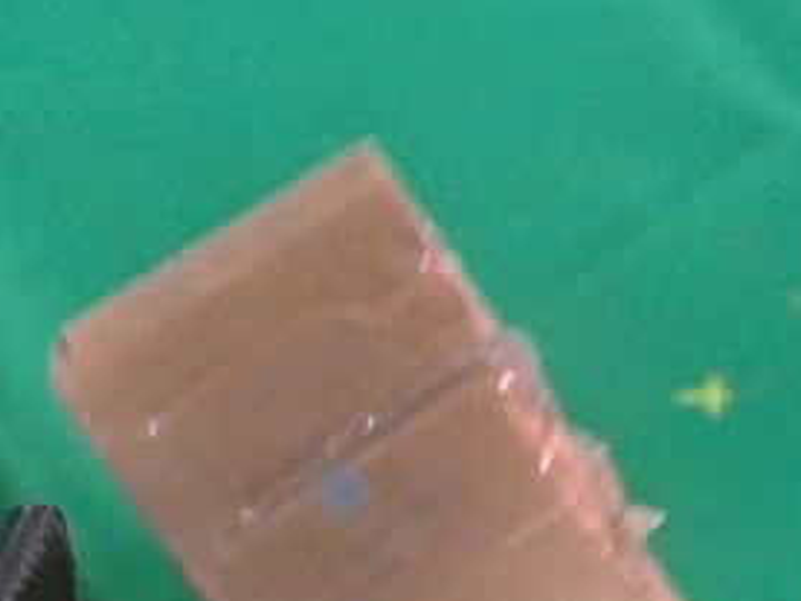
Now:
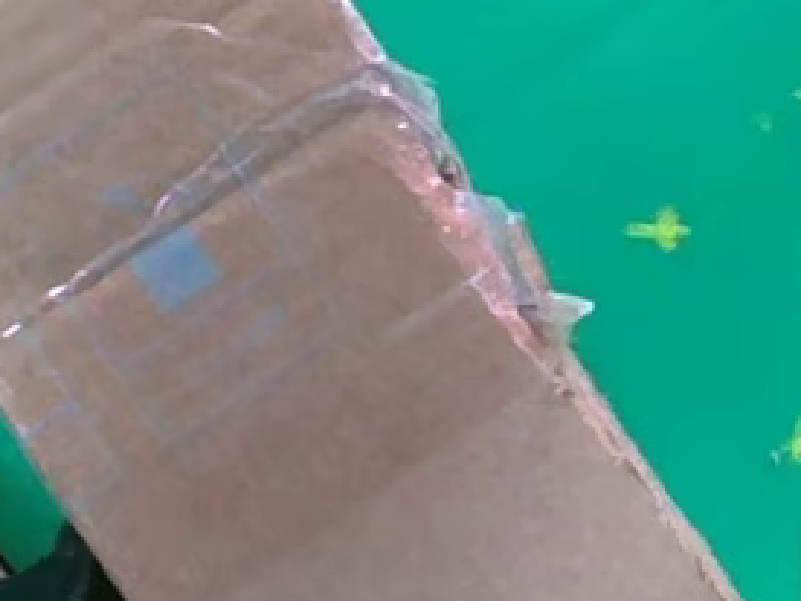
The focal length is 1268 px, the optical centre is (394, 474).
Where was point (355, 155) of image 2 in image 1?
[477, 406]
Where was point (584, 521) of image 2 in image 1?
out of view
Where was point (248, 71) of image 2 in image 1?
[393, 339]
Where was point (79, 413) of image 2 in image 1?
out of view
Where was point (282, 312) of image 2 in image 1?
[421, 522]
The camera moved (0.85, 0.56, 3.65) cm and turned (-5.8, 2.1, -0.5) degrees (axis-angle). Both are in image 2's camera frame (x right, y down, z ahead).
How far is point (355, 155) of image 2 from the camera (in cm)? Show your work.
In image 1: (477, 406)
Lens distortion: small
With the camera's turn undone = (477, 406) rotated by (5.8, -2.1, 0.5) degrees = (432, 277)
Shift in y = 277 − 155 = 122 px
Pixels from centre = 277 − 474 = -197 px
Depth = (focal length × move down − pixels from centre × move ahead) / shift = (1268 × 0.56 − (-197) × 3.65) / 122 = (710.08 − (-719.05)) / 122 = 1429.13 / 122 = 11.7 cm
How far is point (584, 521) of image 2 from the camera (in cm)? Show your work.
In image 1: out of view, so can't triangulate
Estimated depth ≈ 12.5 cm
